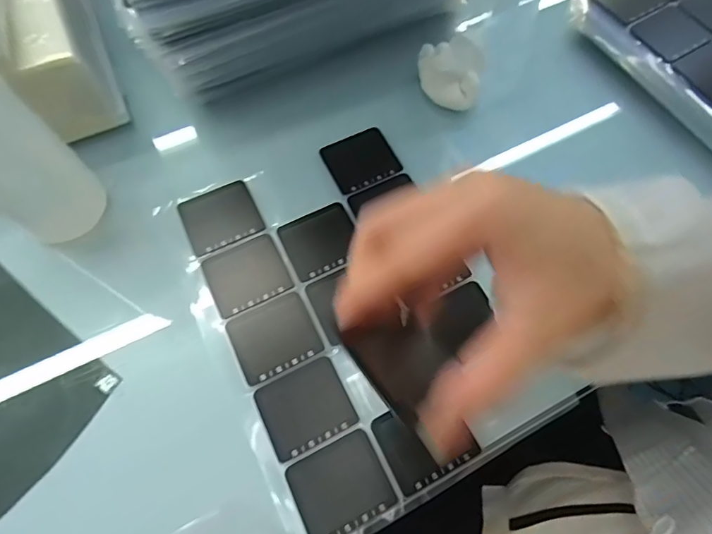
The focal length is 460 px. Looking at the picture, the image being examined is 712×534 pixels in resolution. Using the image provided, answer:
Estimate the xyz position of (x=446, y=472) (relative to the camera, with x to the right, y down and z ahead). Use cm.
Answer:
(5.6, 12.7, 28.3)

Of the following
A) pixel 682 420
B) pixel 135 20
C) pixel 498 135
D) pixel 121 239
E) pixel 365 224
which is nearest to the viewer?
pixel 365 224

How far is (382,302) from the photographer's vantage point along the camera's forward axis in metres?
0.18

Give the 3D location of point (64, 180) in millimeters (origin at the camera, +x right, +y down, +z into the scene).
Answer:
(-199, -59, 340)

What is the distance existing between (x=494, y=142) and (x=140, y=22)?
408 millimetres

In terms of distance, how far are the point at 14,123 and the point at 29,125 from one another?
0.45 inches

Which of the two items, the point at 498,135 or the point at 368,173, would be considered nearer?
the point at 368,173

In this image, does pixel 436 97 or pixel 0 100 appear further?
pixel 436 97

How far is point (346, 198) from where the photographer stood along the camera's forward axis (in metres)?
0.37

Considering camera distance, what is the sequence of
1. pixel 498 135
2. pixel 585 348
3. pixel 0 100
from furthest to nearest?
pixel 498 135 → pixel 0 100 → pixel 585 348

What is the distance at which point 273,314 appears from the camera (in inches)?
13.20

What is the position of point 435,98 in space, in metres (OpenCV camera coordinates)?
(0.070, -0.146, 0.396)

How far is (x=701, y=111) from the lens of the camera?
0.34 meters

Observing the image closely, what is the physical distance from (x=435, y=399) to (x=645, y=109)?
36.9cm

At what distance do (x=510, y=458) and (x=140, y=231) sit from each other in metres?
0.41

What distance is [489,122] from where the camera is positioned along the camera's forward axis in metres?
0.56

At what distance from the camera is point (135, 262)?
47.4cm

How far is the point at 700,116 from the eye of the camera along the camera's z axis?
0.34 meters

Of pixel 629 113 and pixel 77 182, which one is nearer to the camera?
pixel 77 182

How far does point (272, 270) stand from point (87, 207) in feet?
0.47

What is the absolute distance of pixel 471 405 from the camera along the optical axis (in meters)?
0.17

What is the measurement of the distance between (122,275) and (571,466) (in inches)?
17.41

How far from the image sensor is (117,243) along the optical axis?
0.46 m
